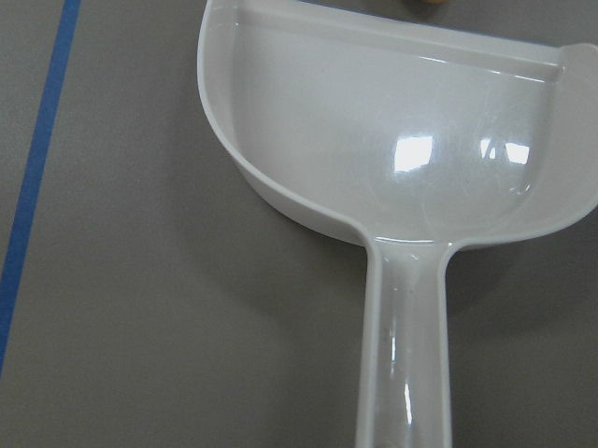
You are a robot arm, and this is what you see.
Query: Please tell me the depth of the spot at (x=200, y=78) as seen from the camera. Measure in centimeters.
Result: ~21.6 centimeters
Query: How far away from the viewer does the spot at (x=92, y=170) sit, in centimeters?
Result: ~24.7 centimeters
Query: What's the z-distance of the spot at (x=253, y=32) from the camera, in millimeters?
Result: ~275 millimeters
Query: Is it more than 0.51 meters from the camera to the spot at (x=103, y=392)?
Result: No
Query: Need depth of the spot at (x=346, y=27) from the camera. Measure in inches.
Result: ~10.9 inches
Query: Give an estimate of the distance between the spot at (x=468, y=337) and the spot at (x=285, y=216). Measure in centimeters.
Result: ~12.1 centimeters
